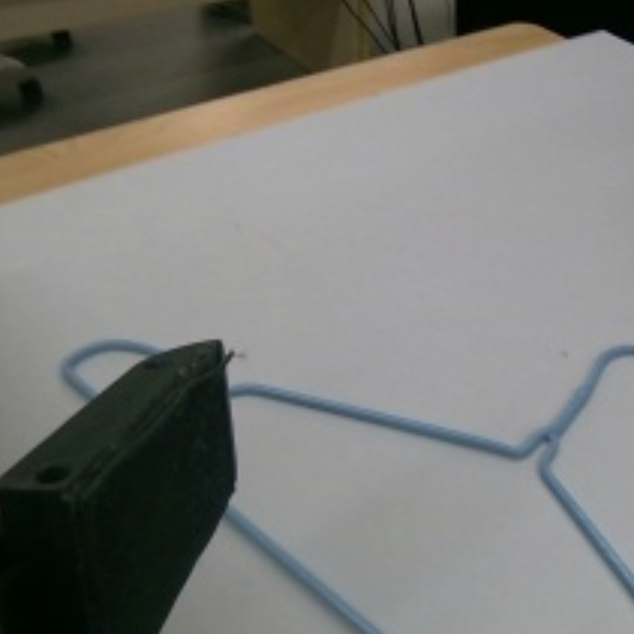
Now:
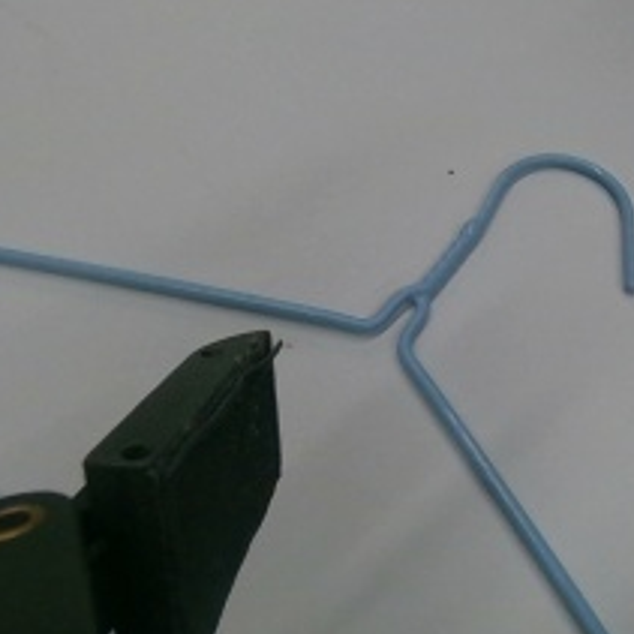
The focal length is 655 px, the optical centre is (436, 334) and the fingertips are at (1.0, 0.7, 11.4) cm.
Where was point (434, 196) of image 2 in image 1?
[554, 369]
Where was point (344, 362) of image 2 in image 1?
[503, 476]
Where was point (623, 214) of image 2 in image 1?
out of view
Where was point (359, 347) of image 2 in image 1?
[513, 466]
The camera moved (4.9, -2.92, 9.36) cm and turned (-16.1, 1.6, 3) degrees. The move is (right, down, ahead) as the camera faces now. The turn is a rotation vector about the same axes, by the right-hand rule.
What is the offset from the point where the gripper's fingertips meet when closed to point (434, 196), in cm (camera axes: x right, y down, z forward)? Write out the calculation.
Match in image 1: (554, 369)
Lens distortion: small
Without the rotation = (554, 369) rotated by (16.1, -1.6, -3) degrees = (535, 177)
Disparity in x = 535 - 434 = 101 px
Pixels from centre = 535 - 436 = 99 px
Depth = (focal length × move right - pixels from centre × move ahead) / disparity = (655 × 4.9 - 99 × 9.36) / 101 = (3209.5 - 926.64) / 101 = 2282.86 / 101 = 22.6 cm
Right of the camera = (x - centre x) × depth / focal length = (434 - 436) × 22.6 / 655 = -0.1 cm
Down from the camera = (y - centre y) × depth / focal length = (196 - 334) × 22.6 / 655 = -4.8 cm
Offset = (right, down, depth) - fingertips = (-0.1, -4.8, 22.6) - (1.0, 0.7, 11.4) = (-1.1, -5.5, 11.2) cm
Is that point where the fingertips would close? no
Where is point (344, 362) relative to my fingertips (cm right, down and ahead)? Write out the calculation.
Match in image 1: (503, 476)
Lens distortion: small
Without the rotation = (503, 476) rotated by (16.1, -1.6, -3) degrees = (486, 287)
Disparity in x = 486 - 344 = 142 px
Pixels from centre = 486 - 436 = 50 px
Depth = (focal length × move right - pixels from centre × move ahead) / disparity = (655 × 4.9 - 50 × 9.36) / 142 = (3209.5 - 468) / 142 = 2741.5 / 142 = 19.3 cm
Right of the camera = (x - centre x) × depth / focal length = (344 - 436) × 19.3 / 655 = -2.7 cm
Down from the camera = (y - centre y) × depth / focal length = (362 - 334) × 19.3 / 655 = 0.8 cm
Offset = (right, down, depth) - fingertips = (-2.7, 0.8, 19.3) - (1.0, 0.7, 11.4) = (-3.7, 0.1, 7.9) cm
Is that point where the fingertips would close? no
